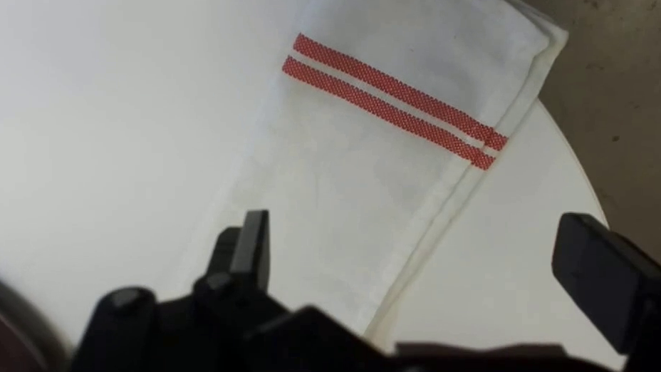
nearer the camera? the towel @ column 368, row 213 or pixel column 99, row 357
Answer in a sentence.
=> That's pixel column 99, row 357.
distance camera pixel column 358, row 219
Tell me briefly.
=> 34.6 centimetres from the camera.
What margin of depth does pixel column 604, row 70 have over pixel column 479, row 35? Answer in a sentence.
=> The gap is 78.8 centimetres.
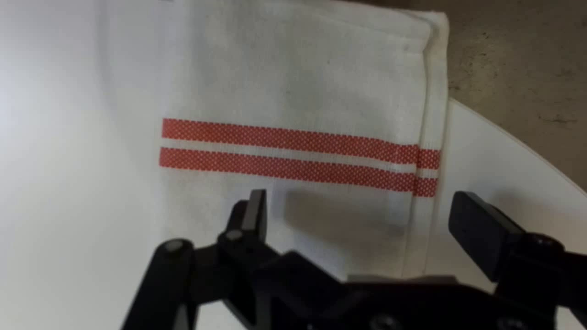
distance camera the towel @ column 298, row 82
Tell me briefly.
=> 17.0 centimetres from the camera.
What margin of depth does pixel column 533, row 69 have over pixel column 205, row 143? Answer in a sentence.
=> The gap is 77.1 centimetres.
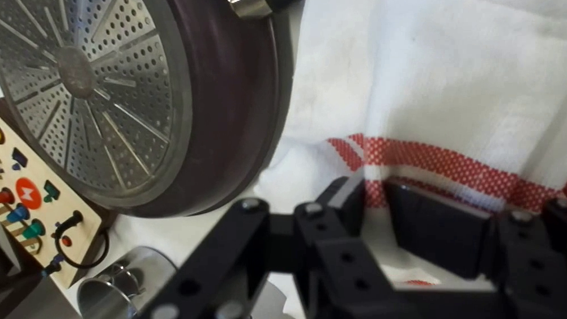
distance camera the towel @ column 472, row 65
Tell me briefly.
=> 13.9 centimetres from the camera.
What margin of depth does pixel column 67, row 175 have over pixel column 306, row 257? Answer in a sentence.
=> The gap is 27.7 centimetres.
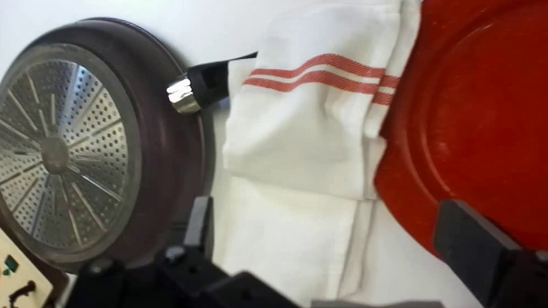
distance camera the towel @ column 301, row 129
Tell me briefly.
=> 38.0 centimetres from the camera.
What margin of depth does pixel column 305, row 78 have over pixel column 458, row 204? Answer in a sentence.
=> The gap is 20.3 centimetres.
